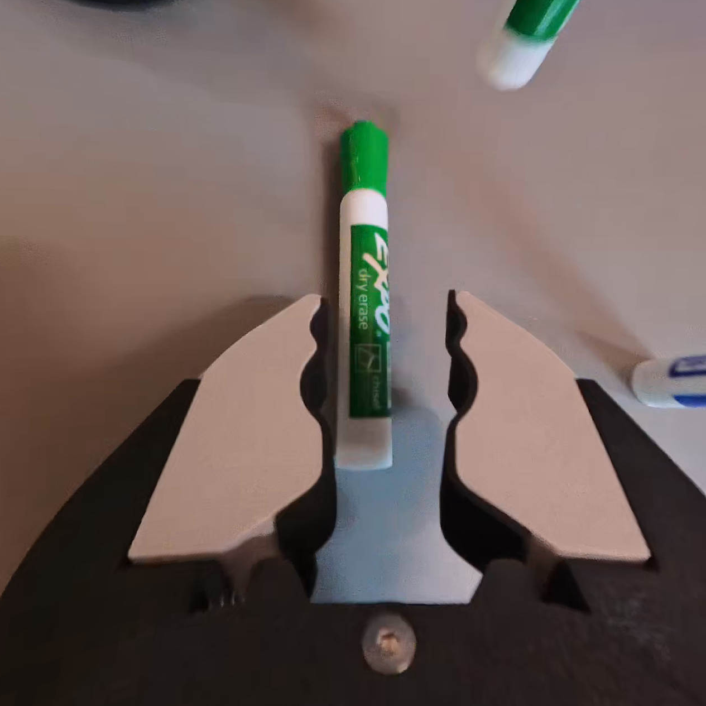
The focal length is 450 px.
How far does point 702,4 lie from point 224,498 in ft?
0.961

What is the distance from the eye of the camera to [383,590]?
0.510ft

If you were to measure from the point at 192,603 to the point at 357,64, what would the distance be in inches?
7.47

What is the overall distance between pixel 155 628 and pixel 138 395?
11.0 cm

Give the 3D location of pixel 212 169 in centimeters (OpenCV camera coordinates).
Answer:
(-5.1, -6.8, 16.7)

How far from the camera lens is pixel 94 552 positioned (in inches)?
2.66

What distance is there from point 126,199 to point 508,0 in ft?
0.445

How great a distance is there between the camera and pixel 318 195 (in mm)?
169

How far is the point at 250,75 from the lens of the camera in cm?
17.2

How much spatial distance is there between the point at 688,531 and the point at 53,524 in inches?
3.64

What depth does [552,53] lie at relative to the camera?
0.184 meters

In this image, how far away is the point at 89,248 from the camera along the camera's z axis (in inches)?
6.32

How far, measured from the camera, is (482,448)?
0.254 feet

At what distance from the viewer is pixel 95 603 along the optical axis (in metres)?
0.062

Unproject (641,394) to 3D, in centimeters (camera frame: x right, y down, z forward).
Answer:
(11.2, 1.5, 16.6)

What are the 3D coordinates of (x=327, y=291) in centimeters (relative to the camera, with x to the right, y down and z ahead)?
(-0.8, -2.3, 16.5)

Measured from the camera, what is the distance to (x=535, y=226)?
174 mm
